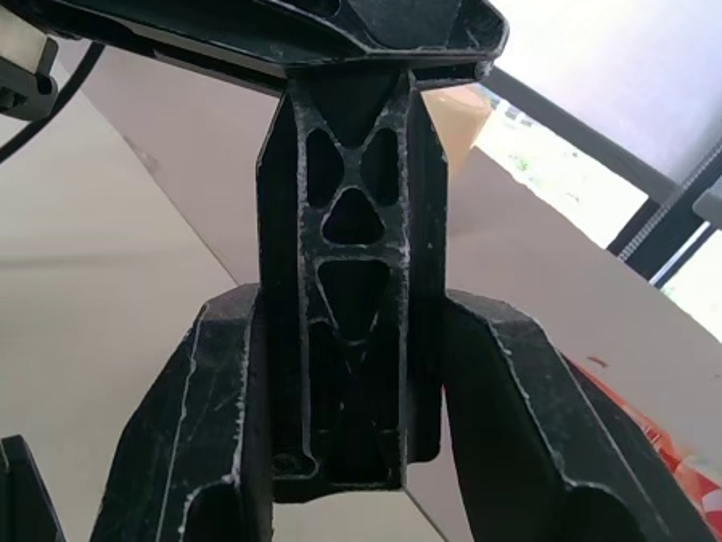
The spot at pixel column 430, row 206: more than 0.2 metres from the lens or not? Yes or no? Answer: No.
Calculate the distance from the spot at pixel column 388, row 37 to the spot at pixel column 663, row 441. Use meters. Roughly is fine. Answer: 0.36
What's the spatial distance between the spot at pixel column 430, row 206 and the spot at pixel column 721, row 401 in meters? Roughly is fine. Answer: 0.46
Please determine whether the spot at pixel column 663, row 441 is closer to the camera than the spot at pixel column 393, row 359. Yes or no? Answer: No.
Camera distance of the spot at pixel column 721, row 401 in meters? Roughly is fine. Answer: 0.47
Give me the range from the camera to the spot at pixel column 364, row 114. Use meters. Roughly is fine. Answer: 0.08
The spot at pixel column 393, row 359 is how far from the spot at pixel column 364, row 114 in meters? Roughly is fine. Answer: 0.03
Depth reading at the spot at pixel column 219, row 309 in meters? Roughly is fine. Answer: 0.08
